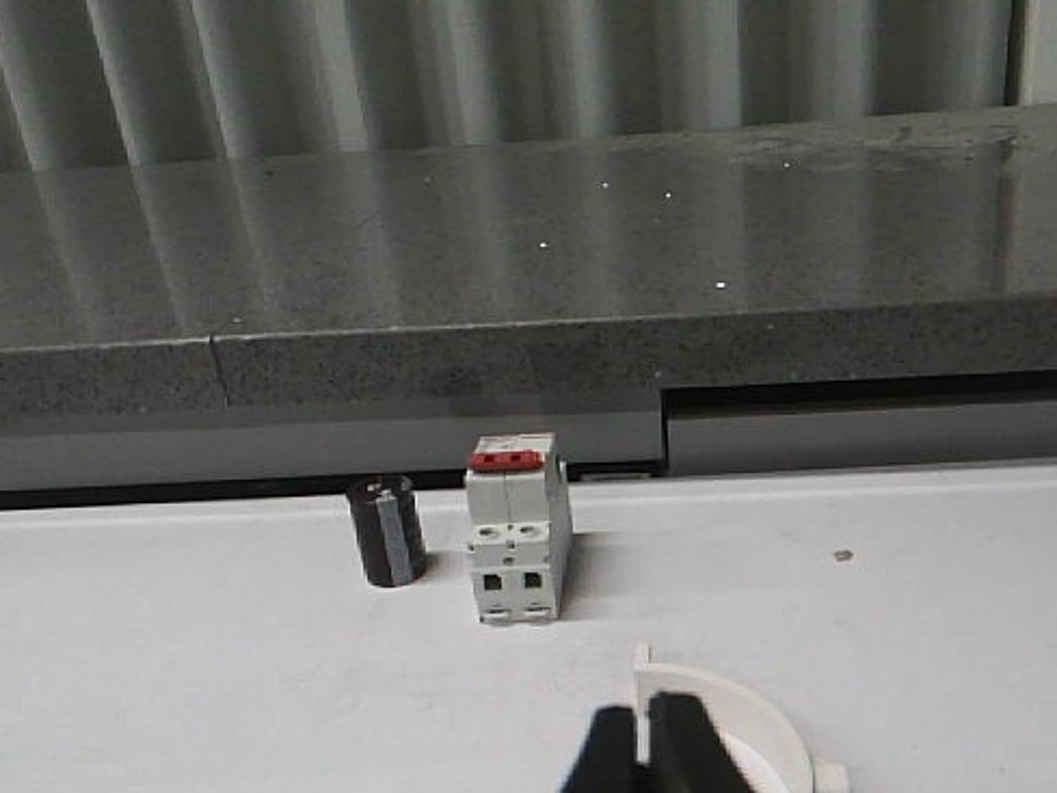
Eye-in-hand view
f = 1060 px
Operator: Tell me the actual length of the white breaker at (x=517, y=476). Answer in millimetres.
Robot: Roughly 81 mm.
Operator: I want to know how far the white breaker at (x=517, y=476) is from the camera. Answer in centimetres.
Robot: The camera is 45.1 cm from the white breaker at (x=517, y=476).
